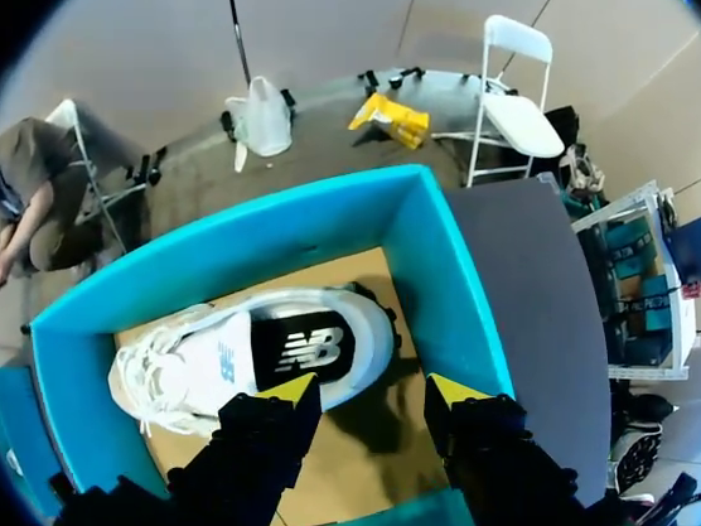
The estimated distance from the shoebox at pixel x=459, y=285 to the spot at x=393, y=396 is 15.5 cm.
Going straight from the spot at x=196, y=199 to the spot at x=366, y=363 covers 130.5 cm.
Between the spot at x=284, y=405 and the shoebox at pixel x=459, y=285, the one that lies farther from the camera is the shoebox at pixel x=459, y=285.
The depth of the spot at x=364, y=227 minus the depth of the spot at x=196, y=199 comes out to -91.4 cm.
